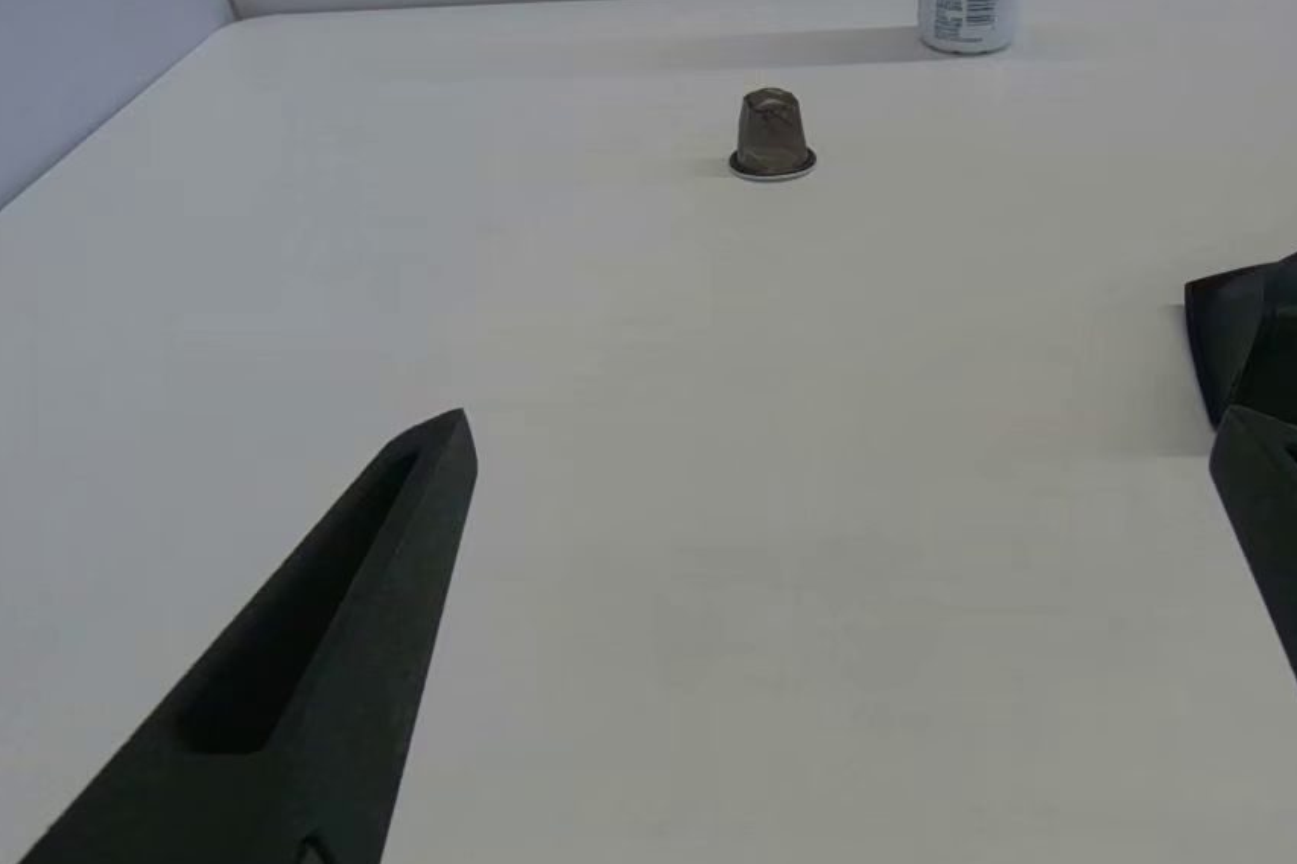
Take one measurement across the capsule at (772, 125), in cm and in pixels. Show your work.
Real span ≈ 3.5 cm
Edges: (772, 87), (772, 180)
Apparent span = 180 - 87 = 93 px
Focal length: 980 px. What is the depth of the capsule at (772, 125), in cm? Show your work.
Distance = focal length * real span / apparent span = 980 * 3.5 / 93 = 36.9 cm
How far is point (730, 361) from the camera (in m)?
0.304
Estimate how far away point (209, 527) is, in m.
0.260
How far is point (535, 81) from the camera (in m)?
0.492
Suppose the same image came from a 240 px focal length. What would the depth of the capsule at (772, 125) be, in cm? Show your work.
Distance = focal length * real span / apparent span = 240 * 3.5 / 93 = 9.0 cm
